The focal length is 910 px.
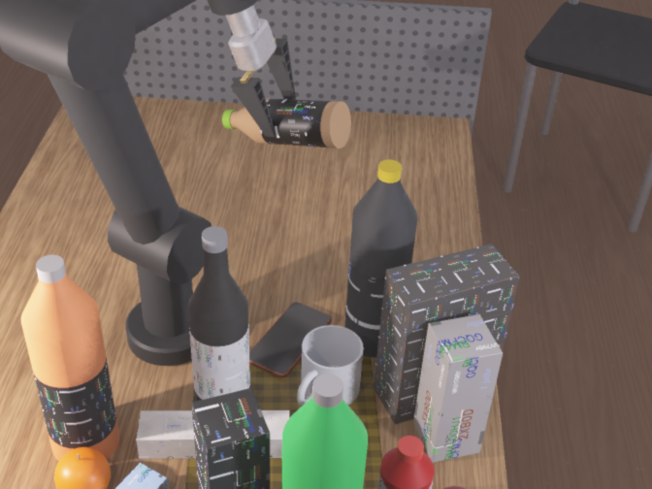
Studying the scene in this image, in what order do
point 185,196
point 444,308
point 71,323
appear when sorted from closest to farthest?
point 71,323 < point 444,308 < point 185,196

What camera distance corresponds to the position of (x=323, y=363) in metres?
1.317

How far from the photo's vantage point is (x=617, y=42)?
8.364 ft

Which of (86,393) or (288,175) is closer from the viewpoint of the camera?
(86,393)

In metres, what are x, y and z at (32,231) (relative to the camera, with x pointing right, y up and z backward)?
(-0.501, 0.022, -1.539)

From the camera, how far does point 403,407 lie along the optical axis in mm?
1227

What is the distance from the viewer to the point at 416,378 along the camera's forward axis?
3.932ft

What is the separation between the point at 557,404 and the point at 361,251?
107.2 centimetres

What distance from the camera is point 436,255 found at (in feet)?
5.020

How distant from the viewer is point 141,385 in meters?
1.281

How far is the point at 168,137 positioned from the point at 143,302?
58.0cm

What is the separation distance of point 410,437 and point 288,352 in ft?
1.038

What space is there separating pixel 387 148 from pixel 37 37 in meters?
0.968

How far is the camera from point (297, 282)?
4.800 feet

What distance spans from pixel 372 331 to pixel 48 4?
64.6 cm

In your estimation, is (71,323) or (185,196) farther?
(185,196)

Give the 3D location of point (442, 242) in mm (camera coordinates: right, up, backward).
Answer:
(201, 4, -1559)

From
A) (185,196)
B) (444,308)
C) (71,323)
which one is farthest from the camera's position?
(185,196)

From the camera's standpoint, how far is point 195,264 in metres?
1.237

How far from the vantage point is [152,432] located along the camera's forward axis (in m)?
1.167

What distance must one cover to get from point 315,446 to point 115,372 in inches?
19.69

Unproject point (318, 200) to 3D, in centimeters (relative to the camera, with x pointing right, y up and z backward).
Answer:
(-1.3, 8.0, -163.9)
